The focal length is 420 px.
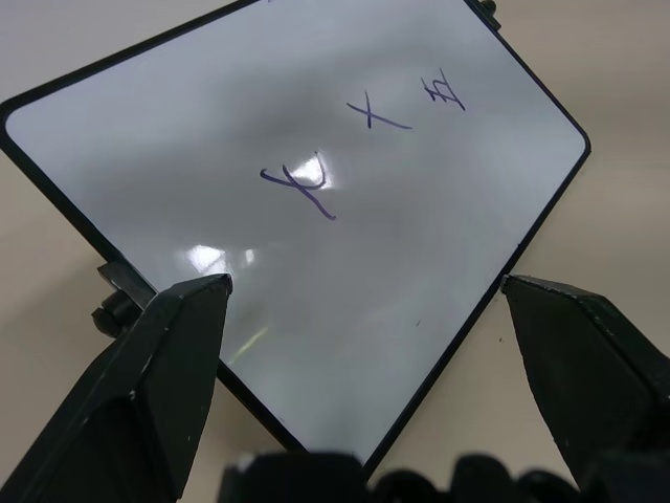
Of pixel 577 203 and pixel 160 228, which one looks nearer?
pixel 160 228

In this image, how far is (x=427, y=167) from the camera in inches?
8.72

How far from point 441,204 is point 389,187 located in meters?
0.031

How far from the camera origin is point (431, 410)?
18.0 centimetres

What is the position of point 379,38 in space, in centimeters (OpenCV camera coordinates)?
(2.5, -12.4, 23.6)

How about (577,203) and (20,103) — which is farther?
(577,203)

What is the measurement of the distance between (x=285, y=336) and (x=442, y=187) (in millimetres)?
117

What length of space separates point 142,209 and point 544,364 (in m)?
0.145

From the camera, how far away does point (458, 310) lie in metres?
0.201

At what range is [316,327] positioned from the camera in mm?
173

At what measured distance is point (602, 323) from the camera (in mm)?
71

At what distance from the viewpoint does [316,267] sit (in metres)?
0.180

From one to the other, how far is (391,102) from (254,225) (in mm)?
108

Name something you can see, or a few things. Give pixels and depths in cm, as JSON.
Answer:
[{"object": "drawings", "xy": [369, 112], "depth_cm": 21.7}]

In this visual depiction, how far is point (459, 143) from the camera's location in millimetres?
236

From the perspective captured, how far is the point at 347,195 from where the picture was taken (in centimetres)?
19.7

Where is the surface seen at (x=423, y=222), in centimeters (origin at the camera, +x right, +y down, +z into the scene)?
(4.5, -1.5, 21.0)

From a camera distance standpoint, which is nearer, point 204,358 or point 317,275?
point 204,358
